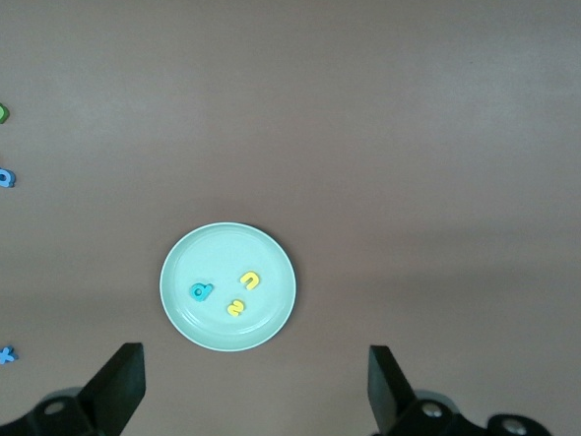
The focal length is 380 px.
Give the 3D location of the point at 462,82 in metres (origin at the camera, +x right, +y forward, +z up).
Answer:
(0.243, 0.538, 0.193)

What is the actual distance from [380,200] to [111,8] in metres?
0.464

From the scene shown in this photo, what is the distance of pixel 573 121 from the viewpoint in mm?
549

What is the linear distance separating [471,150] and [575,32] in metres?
0.210

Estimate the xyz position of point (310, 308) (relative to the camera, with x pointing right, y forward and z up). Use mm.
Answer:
(31, 590, -140)

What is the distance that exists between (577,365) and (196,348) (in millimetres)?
606

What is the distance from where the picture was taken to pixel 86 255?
572 mm

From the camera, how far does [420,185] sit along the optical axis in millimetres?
561

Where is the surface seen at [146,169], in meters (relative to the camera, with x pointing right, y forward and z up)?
(-0.211, 0.552, 0.071)

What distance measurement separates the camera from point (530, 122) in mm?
549

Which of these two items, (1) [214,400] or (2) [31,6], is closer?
(2) [31,6]

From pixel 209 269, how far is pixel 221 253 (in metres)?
0.031

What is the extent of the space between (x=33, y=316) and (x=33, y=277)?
0.212 feet

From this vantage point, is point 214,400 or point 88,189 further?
point 214,400

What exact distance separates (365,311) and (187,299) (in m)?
0.274

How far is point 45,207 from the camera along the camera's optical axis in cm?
55.9

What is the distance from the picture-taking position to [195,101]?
53.7 cm

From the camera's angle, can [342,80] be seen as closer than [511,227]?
Yes

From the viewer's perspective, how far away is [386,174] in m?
0.558

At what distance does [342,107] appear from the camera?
1.777 feet

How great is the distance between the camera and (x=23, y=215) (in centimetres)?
56.0
